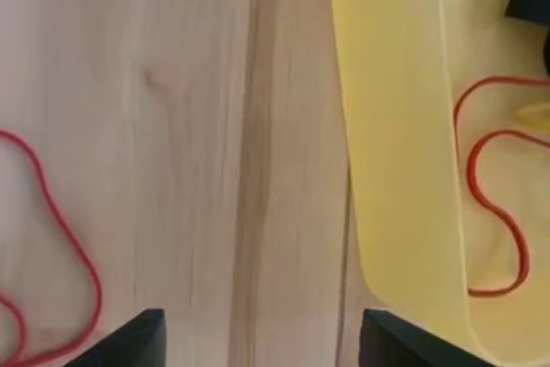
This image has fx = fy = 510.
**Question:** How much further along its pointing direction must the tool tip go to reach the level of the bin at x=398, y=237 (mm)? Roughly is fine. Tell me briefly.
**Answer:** Something like 64 mm.

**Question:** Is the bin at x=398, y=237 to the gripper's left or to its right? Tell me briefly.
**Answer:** Right!

